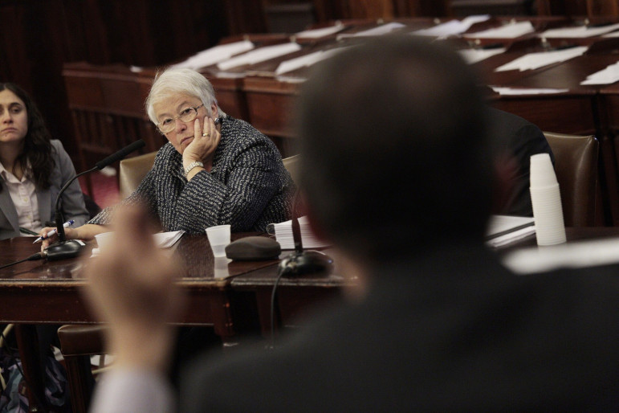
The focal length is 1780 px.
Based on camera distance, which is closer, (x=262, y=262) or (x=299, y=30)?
(x=262, y=262)

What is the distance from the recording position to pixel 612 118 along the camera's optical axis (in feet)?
24.3

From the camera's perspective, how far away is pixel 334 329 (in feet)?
5.04

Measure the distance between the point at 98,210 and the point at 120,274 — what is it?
6.16 metres

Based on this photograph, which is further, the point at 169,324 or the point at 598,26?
the point at 598,26

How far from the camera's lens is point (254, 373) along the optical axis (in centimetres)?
155

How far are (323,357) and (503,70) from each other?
7821 mm

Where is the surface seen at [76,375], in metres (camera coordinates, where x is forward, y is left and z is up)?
(5.94, 0.77, -0.56)

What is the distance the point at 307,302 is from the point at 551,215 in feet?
2.02

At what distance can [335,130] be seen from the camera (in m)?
1.56

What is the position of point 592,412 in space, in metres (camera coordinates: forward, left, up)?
(1.51, -0.24, -0.17)

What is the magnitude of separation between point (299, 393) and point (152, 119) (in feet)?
15.8

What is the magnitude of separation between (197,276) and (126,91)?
8.97m

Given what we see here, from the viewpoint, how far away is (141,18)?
758 inches

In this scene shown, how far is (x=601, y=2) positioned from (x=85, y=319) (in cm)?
909

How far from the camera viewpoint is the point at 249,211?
18.6ft

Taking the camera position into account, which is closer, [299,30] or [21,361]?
[21,361]

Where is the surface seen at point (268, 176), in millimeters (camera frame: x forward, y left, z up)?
(5812, 133, 98)

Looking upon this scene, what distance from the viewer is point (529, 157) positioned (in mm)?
5352

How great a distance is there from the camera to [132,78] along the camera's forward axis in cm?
1322

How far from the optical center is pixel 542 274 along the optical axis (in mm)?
1561

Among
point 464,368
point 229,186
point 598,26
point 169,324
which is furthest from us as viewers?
point 598,26

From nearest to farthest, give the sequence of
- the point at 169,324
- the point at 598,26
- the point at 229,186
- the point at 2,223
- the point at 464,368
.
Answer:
1. the point at 464,368
2. the point at 169,324
3. the point at 229,186
4. the point at 2,223
5. the point at 598,26
